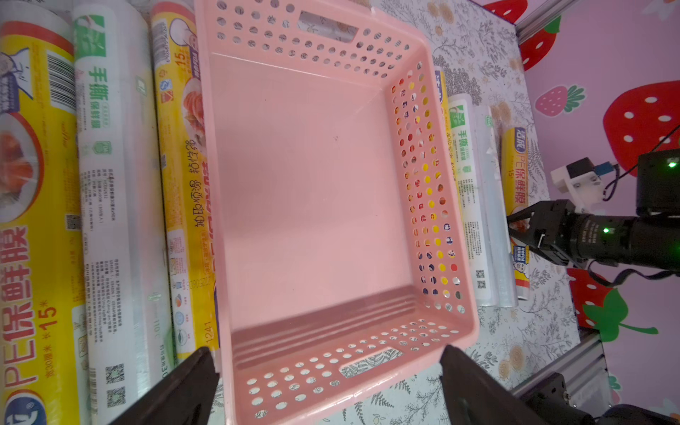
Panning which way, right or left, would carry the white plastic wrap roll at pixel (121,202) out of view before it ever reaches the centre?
right
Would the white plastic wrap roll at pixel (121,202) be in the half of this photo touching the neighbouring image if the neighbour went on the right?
no
